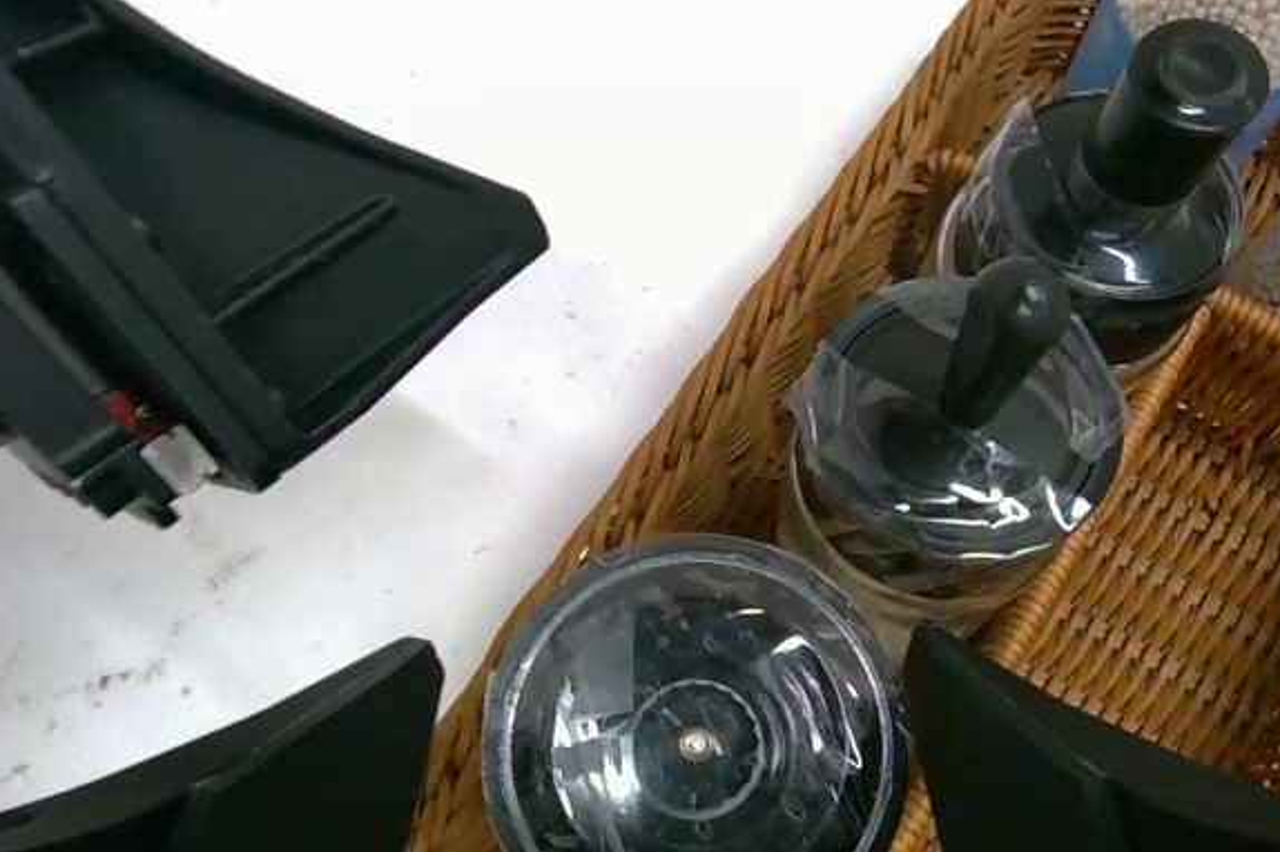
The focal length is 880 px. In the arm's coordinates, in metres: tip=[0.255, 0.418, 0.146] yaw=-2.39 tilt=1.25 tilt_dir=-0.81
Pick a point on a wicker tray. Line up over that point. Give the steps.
Wicker tray: pixel (1223, 612)
Going straight down, the gripper lands at: (670, 654)
Gap right in the picture: about 0.163 m
Gap up in the picture: about 0.039 m
Picture right, in the arm's axes = (cos(yaw), sin(yaw)) = (cos(-2.39), sin(-2.39)) = (-0.731, -0.683)
Picture up, in the arm's axes = (-sin(yaw), cos(yaw)) = (0.683, -0.731)
Move = gap right * picture right + gap up * picture up = 0.163 * (-0.731, -0.683) + 0.039 * (0.683, -0.731) = (-0.093, -0.140) m
Target = tip + move = (0.255, 0.418) + (-0.093, -0.140) = (0.162, 0.278) m
Length of the move = sqrt((-0.093)^2 + (-0.140)^2) = 0.168 m
Lined up before moving (within 0.02 m)? 0.168 >= 0.02, so no
